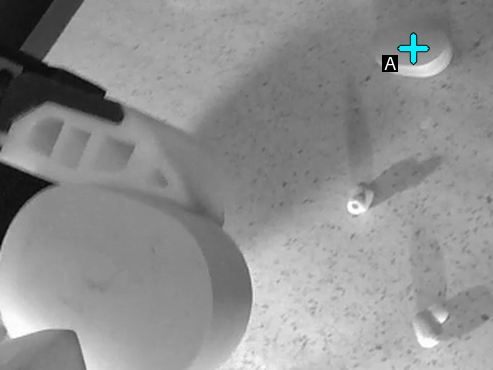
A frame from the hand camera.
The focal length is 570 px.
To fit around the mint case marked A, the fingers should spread 59 mm.
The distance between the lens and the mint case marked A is 405 mm.
